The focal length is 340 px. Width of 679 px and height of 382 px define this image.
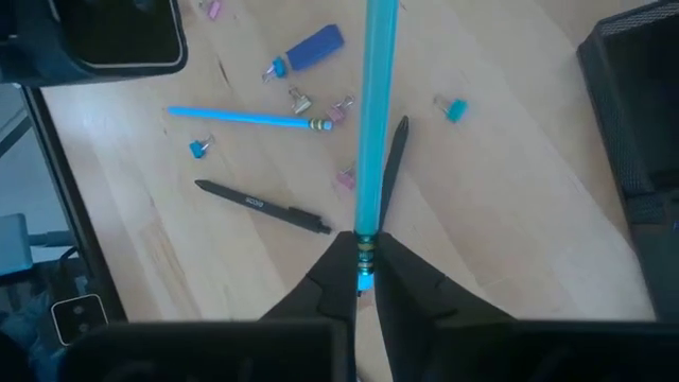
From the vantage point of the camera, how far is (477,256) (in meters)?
0.246

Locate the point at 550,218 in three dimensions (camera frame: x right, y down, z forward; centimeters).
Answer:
(14.3, 1.9, 23.1)

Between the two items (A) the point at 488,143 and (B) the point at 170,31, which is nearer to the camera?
(B) the point at 170,31

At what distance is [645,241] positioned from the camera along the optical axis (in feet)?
0.679

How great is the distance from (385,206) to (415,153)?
0.047 m

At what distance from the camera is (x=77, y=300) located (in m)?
0.374

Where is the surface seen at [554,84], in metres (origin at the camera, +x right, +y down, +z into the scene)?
(0.148, -0.072, 0.234)

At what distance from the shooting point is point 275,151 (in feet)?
1.014

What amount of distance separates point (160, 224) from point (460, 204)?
29.2 centimetres

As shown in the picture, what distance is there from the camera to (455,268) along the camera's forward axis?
25.1 centimetres

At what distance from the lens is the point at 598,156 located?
223mm

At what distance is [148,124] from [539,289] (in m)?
0.390

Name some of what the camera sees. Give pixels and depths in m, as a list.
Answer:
- blue pencil (377, 118): 0.086 m

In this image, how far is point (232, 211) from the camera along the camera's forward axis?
12.67 inches

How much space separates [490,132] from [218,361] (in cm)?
25.1

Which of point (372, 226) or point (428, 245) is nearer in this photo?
point (372, 226)

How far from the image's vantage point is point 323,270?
75 millimetres
